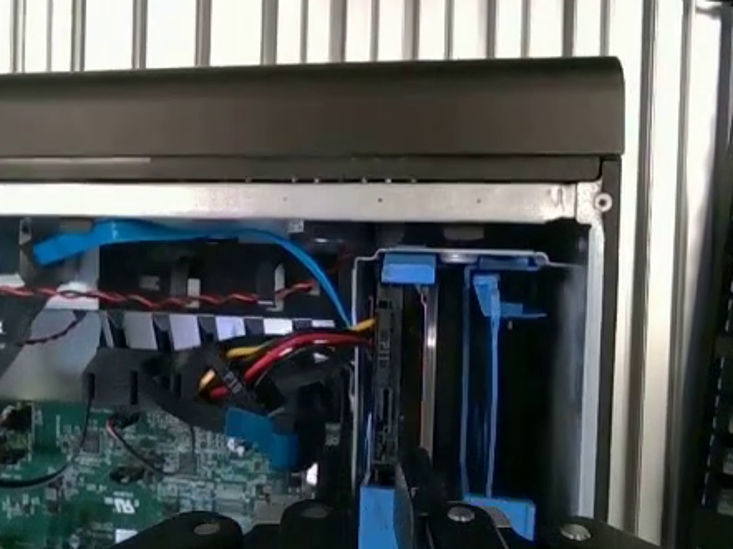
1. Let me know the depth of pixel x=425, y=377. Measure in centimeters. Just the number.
21.1
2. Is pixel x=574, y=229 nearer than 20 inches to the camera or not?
yes
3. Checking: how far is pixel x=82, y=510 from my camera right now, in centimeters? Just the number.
36.5
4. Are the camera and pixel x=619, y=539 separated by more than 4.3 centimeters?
yes
